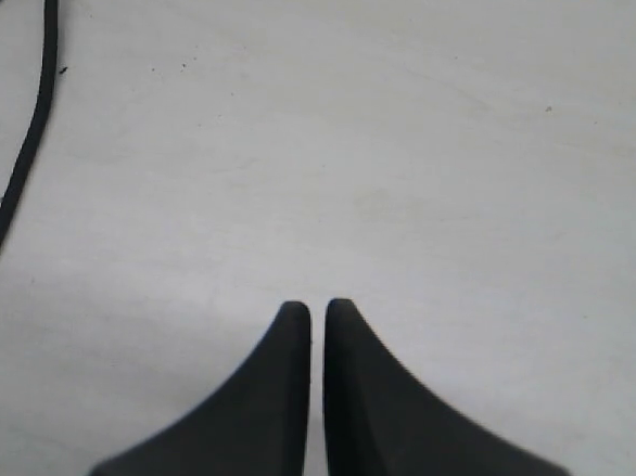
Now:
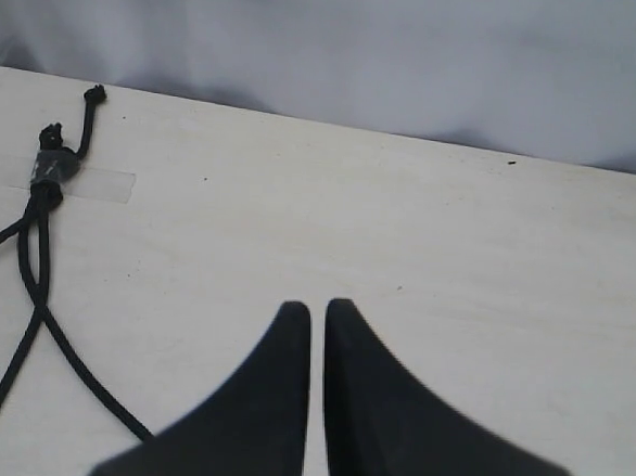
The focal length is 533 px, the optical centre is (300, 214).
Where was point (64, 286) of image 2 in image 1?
[95, 74]
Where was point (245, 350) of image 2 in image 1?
[337, 181]
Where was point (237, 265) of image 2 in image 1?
[327, 60]
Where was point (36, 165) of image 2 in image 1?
out of view
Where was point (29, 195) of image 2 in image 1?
out of view
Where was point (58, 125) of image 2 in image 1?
out of view
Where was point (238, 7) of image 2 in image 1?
out of view
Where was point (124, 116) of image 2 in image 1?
out of view
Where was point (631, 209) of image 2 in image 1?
out of view
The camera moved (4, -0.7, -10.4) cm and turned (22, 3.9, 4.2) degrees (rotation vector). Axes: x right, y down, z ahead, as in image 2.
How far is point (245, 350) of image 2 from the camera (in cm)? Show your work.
Same point in image 1: (337, 181)
Lens distortion: small
With the camera's turn undone = (337, 181) rotated by (-22, -3.9, -4.2) degrees = (306, 390)
Parallax in x = 306 - 245 = 61 px
Pixels from centre = 306 - 300 = 6 px
Depth = (focal length * move right - pixels from centre * move ahead) / parallax = (533 * 4 - 6 * (-10.4)) / 61 = (2132 - (-62.4)) / 61 = 2194.4 / 61 = 36.0 cm
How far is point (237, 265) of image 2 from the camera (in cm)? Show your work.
Same point in image 1: (327, 60)
Lens distortion: small
With the camera's turn undone = (327, 60) rotated by (-22, -3.9, -4.2) degrees = (286, 269)
Parallax in x = 286 - 237 = 49 px
Pixels from centre = 286 - 300 = -14 px
Depth = (focal length * move right - pixels from centre * move ahead) / parallax = (533 * 4 - (-14) * (-10.4)) / 49 = (2132 - 145.6) / 49 = 1986.4 / 49 = 40.5 cm
